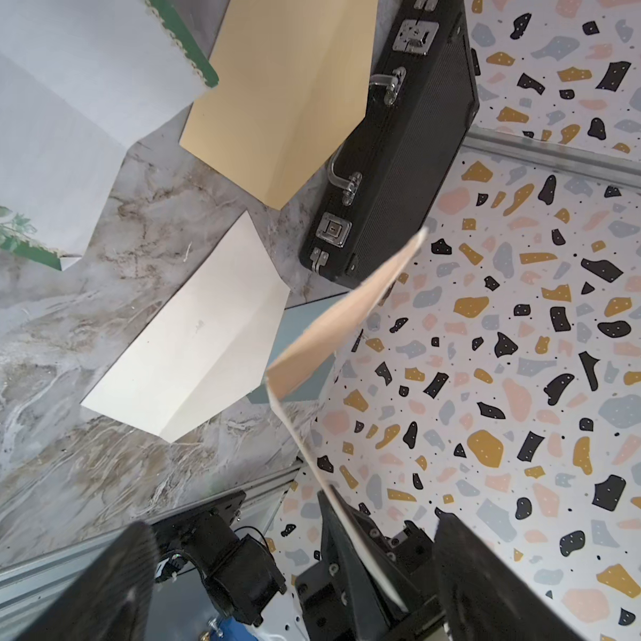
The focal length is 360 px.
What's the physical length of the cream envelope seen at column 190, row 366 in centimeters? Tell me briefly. Approximately 21.6 cm.
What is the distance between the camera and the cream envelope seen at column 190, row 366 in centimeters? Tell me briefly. Around 38.1 cm.
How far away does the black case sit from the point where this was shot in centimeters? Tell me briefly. The depth is 38.8 cm.
